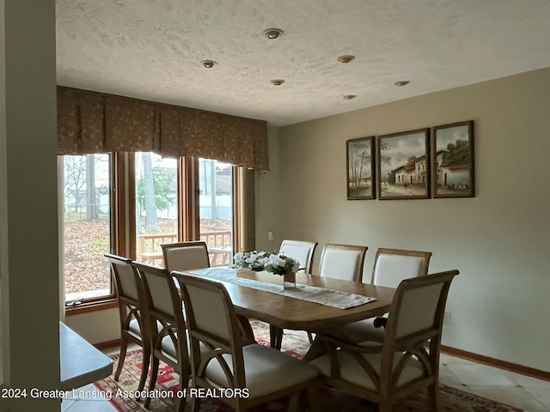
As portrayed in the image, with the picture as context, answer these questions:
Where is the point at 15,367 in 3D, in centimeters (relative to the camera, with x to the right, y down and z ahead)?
(-59, 37, 91)

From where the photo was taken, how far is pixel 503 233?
3342 millimetres

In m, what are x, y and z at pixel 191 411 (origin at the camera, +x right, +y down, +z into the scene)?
(-0.47, 1.16, 2.26)

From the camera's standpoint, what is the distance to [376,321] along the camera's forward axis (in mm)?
2664

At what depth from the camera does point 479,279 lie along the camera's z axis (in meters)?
3.48

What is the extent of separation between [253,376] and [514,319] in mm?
2386

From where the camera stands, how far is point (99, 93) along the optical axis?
3656 mm

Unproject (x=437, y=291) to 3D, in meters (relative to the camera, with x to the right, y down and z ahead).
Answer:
(0.90, 0.47, 2.21)

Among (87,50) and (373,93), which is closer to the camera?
(87,50)

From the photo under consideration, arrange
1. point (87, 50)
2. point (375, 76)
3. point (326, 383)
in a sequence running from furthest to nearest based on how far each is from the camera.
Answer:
point (375, 76) → point (87, 50) → point (326, 383)

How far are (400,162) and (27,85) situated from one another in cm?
359

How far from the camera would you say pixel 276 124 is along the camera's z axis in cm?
520

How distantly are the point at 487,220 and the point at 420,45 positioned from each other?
1.67 metres

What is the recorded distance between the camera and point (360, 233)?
4406 mm

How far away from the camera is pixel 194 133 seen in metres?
4.31

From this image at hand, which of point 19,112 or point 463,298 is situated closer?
point 19,112

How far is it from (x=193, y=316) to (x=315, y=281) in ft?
3.70

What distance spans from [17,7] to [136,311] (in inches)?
94.1

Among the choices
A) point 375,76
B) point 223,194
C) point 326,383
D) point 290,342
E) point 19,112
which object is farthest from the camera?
point 223,194

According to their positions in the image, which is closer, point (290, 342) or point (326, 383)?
point (326, 383)

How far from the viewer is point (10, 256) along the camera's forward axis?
0.89m

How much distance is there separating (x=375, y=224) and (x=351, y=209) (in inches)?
13.8

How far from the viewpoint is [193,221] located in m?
4.52
